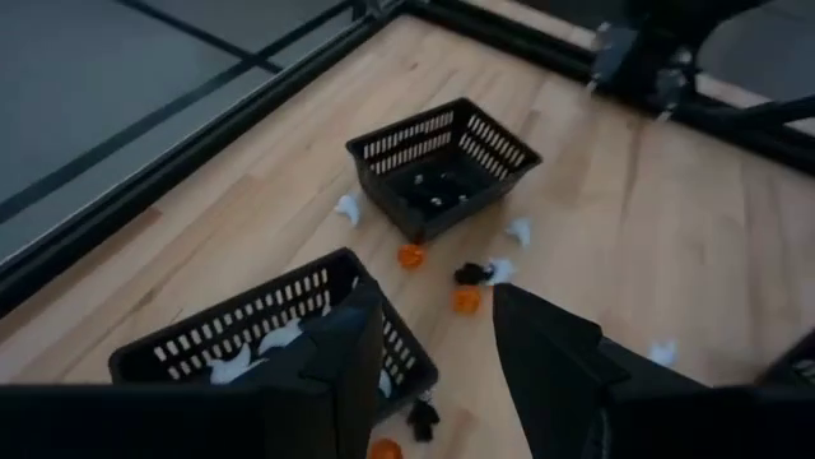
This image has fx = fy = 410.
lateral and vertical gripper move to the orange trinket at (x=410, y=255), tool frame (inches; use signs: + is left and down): [0.4, 3.3]
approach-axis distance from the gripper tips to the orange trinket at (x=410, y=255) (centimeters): 23.2
